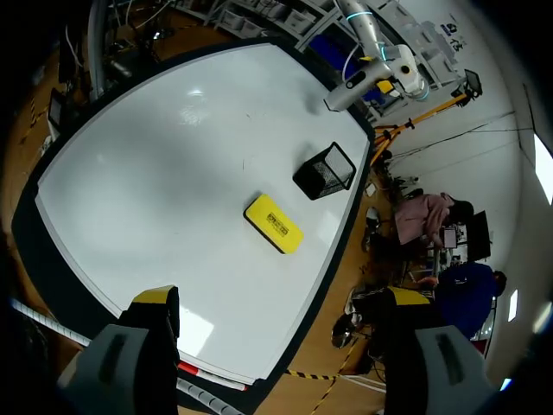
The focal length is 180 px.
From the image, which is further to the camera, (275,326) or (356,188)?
(356,188)

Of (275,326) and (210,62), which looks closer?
(275,326)

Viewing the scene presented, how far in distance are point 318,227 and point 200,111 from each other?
351 millimetres

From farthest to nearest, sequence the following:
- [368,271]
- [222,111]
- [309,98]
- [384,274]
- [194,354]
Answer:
[384,274]
[368,271]
[309,98]
[222,111]
[194,354]

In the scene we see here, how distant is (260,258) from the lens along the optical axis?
0.306 metres

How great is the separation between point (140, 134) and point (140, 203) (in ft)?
0.423

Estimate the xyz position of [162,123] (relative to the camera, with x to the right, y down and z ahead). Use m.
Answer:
(-0.219, -0.163, 0.253)

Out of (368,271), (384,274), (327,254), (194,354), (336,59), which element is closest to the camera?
(194,354)

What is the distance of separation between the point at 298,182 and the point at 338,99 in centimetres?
22.1

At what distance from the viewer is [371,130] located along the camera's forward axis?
0.716 meters

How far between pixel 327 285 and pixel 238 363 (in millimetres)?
250

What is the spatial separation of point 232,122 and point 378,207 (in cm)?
224.8

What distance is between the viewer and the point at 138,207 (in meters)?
0.214

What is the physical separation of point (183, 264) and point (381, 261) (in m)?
2.232

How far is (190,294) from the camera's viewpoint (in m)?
0.230

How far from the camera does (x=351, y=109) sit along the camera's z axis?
2.151 ft

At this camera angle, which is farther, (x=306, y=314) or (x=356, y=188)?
(x=356, y=188)

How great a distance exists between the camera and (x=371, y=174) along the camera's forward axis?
7.179 ft

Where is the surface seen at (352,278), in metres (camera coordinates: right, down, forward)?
(0.678, 0.639, 1.566)

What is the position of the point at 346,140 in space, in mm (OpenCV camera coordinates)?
(222, -240, 553)

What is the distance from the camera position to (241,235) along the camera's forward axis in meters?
0.297

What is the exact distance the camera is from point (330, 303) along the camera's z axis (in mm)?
1366

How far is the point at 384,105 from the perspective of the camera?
1601mm
